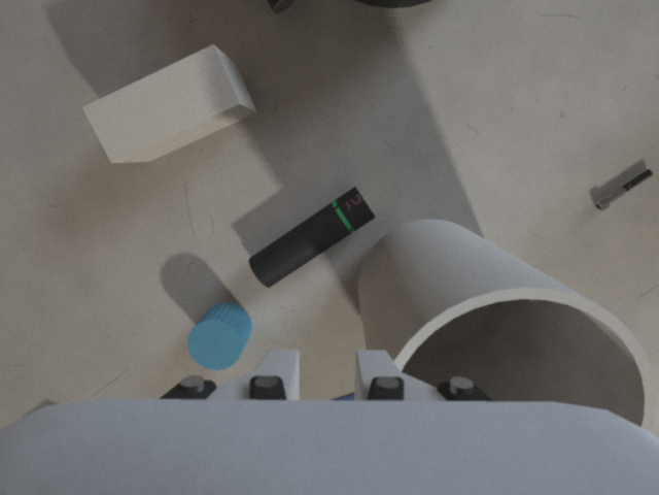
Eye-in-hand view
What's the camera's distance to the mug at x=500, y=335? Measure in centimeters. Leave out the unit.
19.8
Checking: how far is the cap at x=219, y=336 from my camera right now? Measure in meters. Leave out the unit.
0.203
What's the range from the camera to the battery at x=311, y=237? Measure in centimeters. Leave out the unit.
19.8
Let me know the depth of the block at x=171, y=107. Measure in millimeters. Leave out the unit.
168
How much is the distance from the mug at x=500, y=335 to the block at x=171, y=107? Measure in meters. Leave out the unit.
0.180
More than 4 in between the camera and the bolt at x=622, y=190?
Yep
